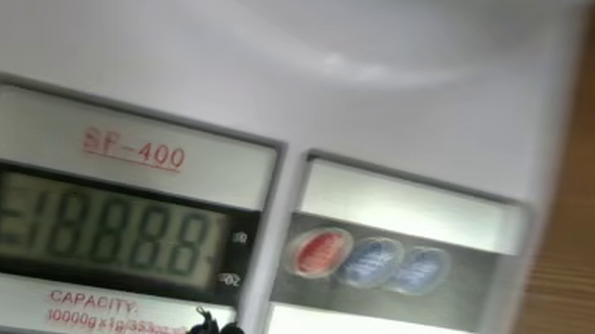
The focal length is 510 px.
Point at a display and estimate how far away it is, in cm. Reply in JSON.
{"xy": [67, 226], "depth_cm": 11.2}
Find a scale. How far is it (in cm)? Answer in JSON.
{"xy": [199, 157], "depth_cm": 11.7}
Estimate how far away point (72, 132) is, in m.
0.110
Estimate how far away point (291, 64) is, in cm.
11.6
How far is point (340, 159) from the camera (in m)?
0.126
